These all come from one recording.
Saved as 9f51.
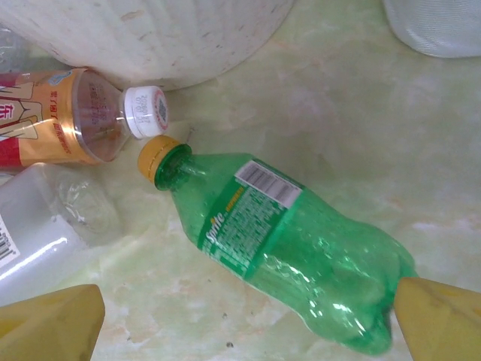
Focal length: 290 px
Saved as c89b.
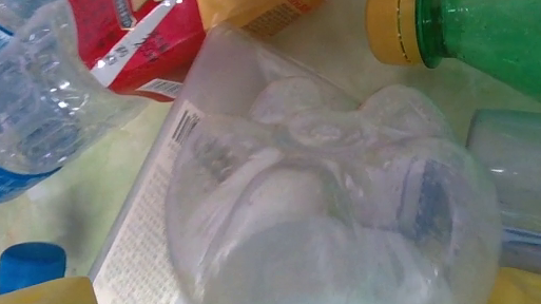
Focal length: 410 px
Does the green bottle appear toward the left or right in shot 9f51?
right
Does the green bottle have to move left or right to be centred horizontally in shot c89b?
left
